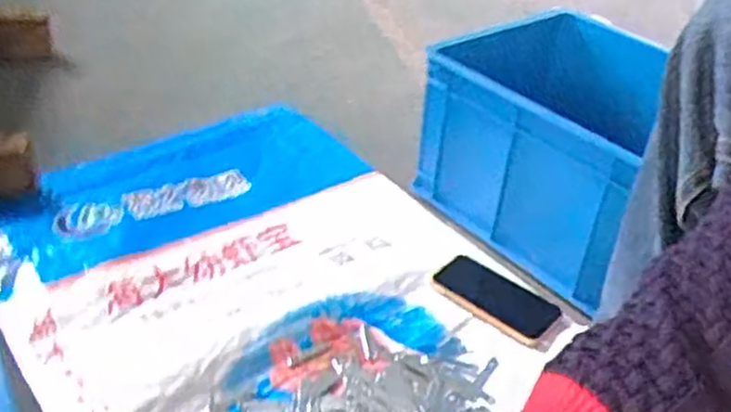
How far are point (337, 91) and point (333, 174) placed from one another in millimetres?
266

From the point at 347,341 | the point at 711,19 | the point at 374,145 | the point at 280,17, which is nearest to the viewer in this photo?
the point at 711,19

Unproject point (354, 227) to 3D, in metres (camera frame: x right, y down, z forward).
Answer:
(-0.014, 0.028, 0.935)

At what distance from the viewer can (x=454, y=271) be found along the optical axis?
87.6 centimetres

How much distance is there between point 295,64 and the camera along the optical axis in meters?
1.303

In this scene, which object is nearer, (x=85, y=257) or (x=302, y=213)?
(x=85, y=257)

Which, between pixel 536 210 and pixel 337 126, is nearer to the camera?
pixel 536 210

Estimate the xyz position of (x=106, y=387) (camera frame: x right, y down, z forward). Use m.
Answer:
(-0.252, 0.176, 0.710)

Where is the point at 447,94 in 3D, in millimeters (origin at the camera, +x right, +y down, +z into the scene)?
(102, -139, 907)

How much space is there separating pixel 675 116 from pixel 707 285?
23.6cm

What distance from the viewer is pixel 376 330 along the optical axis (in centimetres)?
80.5

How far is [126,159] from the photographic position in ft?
3.352

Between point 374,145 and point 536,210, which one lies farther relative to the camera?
point 374,145

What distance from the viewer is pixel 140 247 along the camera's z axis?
2.895 feet

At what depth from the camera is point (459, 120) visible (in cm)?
91.2

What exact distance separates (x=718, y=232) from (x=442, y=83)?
0.656 metres

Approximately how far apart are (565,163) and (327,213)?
31.6 centimetres

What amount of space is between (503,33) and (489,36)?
24 mm

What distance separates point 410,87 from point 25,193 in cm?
64.9

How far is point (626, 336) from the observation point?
251 millimetres

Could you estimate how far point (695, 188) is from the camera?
0.435 metres

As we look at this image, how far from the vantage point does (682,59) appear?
0.441 metres

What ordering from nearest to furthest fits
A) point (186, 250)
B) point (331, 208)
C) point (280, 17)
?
1. point (186, 250)
2. point (331, 208)
3. point (280, 17)
